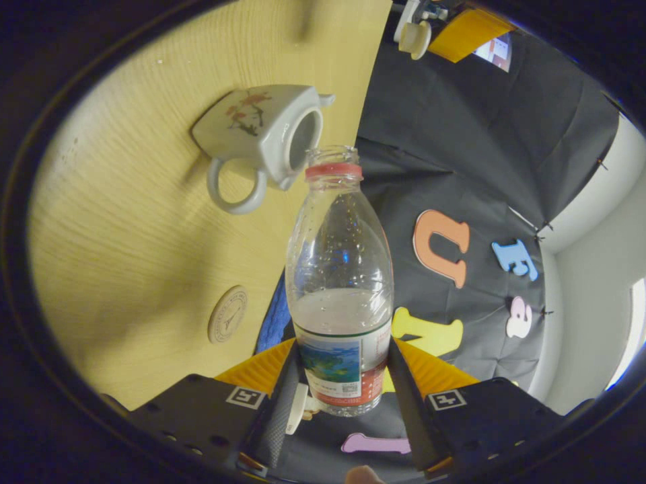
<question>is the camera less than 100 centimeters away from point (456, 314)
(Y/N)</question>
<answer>Y</answer>
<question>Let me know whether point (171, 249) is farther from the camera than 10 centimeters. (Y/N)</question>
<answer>Y</answer>
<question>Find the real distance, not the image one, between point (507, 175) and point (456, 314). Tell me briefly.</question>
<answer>83.0 centimeters or so.</answer>
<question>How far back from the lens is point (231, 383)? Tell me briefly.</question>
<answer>About 7.3 centimeters from the camera.</answer>
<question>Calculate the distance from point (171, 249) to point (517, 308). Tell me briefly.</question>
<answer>Best guess: 130.9 centimeters.</answer>
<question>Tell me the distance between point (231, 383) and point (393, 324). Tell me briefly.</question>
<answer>It's about 64.2 centimeters.</answer>
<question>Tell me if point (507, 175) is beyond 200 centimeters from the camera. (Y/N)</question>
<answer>N</answer>
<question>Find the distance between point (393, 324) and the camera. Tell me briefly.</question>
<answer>Depth: 61.3 centimeters.</answer>
